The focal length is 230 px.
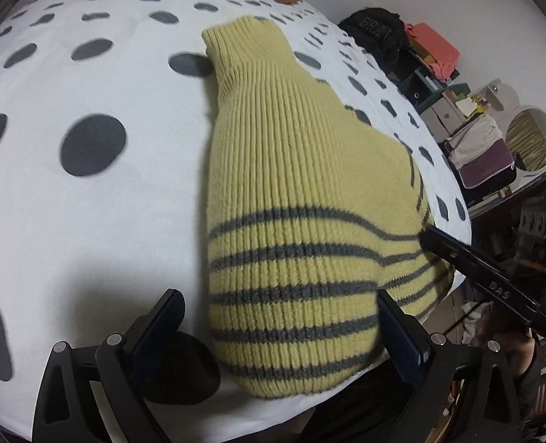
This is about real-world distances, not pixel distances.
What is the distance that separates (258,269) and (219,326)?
3.3 cm

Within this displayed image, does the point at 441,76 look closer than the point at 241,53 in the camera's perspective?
No

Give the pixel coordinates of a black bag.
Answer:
(376, 32)

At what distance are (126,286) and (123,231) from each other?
0.110ft

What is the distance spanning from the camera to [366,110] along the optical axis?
0.39 metres

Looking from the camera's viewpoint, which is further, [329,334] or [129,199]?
[129,199]

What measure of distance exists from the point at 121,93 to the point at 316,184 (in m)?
0.19

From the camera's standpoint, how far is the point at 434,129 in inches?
46.44

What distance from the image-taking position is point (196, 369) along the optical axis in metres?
0.11

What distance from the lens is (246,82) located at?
14.0 cm

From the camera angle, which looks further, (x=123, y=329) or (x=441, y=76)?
(x=441, y=76)

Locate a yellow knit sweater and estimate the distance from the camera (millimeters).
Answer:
(299, 183), 100 millimeters

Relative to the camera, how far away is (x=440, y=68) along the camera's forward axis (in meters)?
1.11

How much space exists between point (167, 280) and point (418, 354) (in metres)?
0.13

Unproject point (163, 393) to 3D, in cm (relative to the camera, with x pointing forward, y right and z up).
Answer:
(9.2, -6.4, -9.9)

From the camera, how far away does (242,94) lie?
135 millimetres

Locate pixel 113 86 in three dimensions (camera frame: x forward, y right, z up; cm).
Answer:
(14.1, -14.5, 12.3)

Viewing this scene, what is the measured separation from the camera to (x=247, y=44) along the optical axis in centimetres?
16.1

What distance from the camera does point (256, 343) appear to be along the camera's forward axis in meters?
0.08
